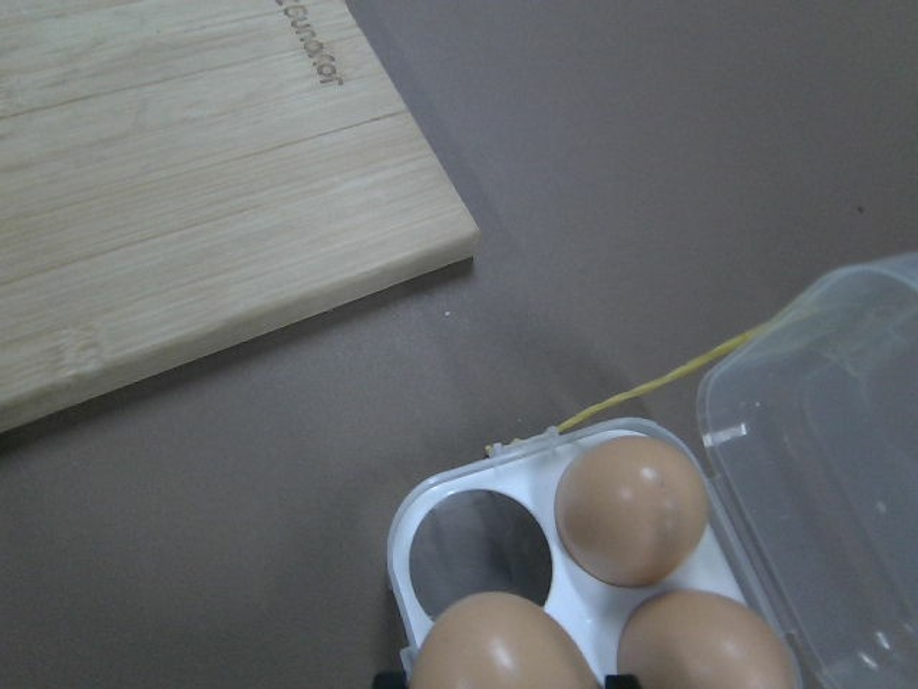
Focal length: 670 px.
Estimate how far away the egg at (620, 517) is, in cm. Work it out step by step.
Actual span ≈ 4.3 cm
Edge pixels: (567, 548), (698, 473)
Span in pixels = √((698 − 567)² + (548 − 473)²) = 151 px
Distance from the camera = focal length × actual span / span in pixels = 670 × 4.3 / 151 = 19.1 cm
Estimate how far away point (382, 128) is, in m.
0.269
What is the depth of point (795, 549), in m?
0.195
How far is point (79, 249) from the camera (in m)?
0.226
